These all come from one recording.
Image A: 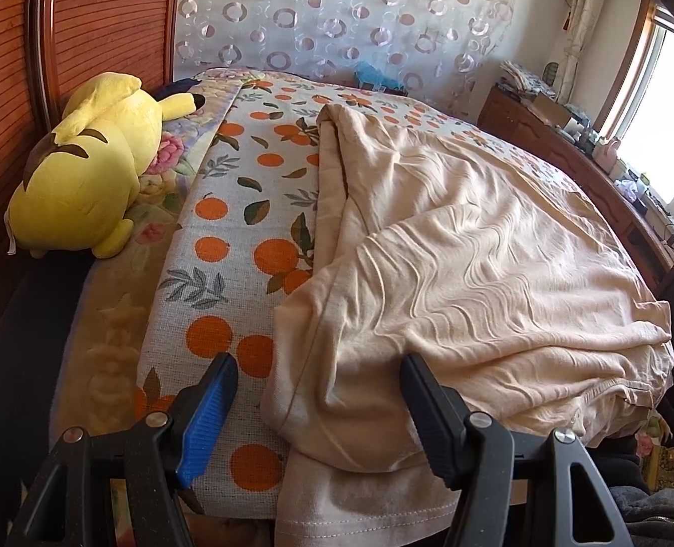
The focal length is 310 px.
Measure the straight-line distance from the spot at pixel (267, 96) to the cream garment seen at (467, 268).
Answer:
Roughly 29.9 centimetres
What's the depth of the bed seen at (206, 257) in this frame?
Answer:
Roughly 15.1 centimetres
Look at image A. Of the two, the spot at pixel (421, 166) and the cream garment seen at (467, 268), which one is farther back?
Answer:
The spot at pixel (421, 166)
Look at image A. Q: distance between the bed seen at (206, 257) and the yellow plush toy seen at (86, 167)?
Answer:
Roughly 35.0 centimetres
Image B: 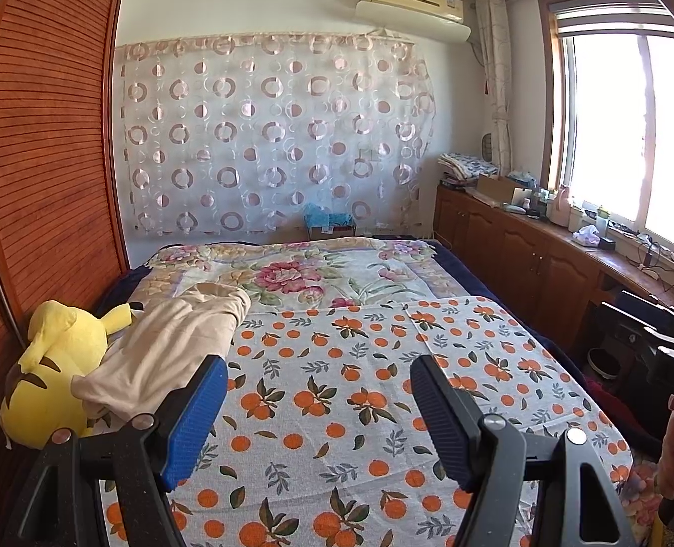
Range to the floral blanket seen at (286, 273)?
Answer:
Roughly 123.7 centimetres
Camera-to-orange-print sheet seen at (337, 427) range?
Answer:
Roughly 30.7 centimetres
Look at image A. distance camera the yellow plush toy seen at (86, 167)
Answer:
Roughly 30.7 centimetres
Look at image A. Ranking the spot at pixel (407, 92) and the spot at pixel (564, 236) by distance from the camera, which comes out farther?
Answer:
The spot at pixel (407, 92)
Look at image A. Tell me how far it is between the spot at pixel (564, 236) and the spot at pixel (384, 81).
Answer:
Roughly 196.9 centimetres
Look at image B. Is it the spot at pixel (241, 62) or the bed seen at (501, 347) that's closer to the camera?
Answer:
The bed seen at (501, 347)
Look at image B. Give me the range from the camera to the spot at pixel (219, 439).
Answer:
Roughly 27.5 centimetres
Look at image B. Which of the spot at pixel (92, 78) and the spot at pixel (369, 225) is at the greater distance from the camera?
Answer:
The spot at pixel (369, 225)
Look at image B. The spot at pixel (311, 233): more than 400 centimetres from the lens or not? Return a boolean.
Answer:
False
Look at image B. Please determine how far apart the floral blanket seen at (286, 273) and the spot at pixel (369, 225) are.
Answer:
Roughly 118.2 centimetres
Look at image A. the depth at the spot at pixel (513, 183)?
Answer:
Roughly 31.9 centimetres
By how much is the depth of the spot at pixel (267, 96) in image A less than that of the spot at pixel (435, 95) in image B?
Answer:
167.0 centimetres
